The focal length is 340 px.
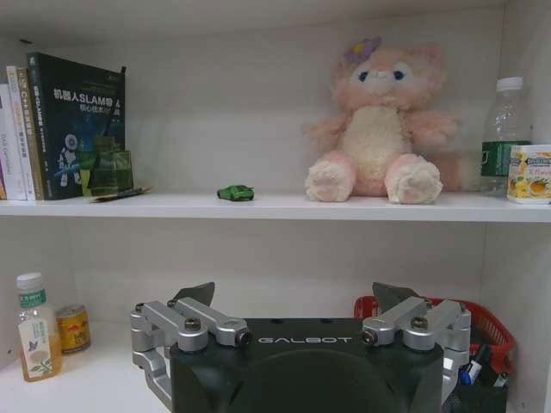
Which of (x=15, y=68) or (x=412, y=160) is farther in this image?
(x=15, y=68)

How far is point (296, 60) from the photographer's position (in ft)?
2.208

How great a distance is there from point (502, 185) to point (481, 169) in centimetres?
4.1

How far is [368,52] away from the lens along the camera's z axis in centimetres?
57.2

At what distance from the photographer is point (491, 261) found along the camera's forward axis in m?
0.638

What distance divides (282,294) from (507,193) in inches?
18.87

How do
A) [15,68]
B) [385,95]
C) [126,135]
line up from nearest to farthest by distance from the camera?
1. [385,95]
2. [15,68]
3. [126,135]

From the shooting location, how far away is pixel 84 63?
2.503 ft

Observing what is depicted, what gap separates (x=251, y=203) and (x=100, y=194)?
343 mm

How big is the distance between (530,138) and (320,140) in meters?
0.316

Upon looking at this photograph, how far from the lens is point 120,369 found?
2.229 feet

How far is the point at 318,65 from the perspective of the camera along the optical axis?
66.7cm

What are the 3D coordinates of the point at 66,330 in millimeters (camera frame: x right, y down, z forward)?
(-448, 257, 717)

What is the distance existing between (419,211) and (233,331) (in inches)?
15.15

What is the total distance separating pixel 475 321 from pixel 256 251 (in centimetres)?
46.6

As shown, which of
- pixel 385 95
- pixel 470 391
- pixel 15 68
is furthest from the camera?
pixel 15 68

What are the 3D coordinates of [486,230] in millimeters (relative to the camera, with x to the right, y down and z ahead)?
(415, 38, 660)

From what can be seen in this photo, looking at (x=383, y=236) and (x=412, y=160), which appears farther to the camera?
(x=383, y=236)

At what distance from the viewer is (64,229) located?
2.746ft

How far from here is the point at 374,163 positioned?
1.772ft

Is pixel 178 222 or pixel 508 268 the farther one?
pixel 178 222

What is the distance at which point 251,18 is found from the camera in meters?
0.619

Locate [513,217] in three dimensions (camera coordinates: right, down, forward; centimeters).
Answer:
(30.7, 0.8, 43.3)
